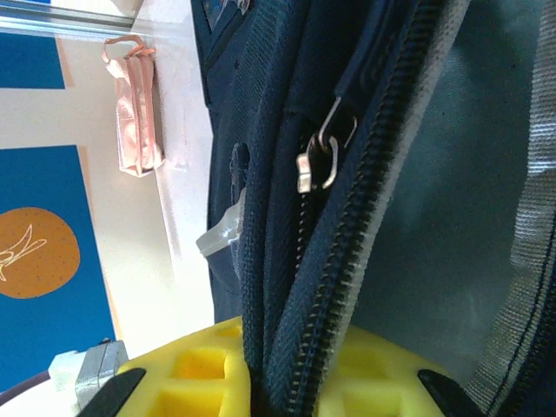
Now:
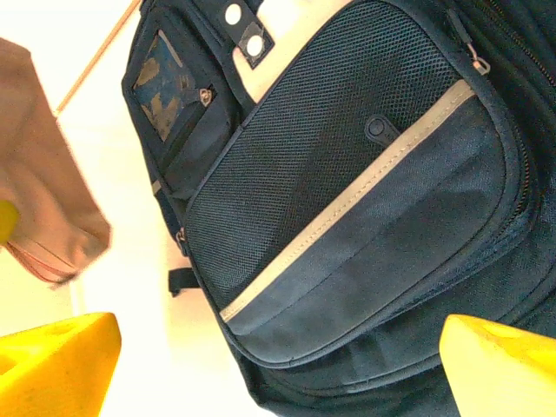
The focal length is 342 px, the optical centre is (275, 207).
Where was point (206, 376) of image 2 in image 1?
hidden
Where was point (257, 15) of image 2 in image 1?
out of view
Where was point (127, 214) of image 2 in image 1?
[205, 134]
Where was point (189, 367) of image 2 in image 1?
hidden
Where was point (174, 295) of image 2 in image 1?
hidden
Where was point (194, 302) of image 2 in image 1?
hidden
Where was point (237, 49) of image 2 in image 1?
out of view
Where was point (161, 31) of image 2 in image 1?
out of view
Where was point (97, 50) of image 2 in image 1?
out of view
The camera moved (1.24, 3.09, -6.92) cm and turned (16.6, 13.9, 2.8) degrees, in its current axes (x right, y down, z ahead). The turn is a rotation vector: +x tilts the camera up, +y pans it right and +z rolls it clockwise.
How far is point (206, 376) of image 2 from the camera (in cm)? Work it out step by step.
Match in image 1: hidden, so can't triangulate
Estimated depth: about 39.7 cm
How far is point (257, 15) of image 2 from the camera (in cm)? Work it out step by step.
Match in image 1: out of view, so can't triangulate
Estimated depth: about 24.9 cm
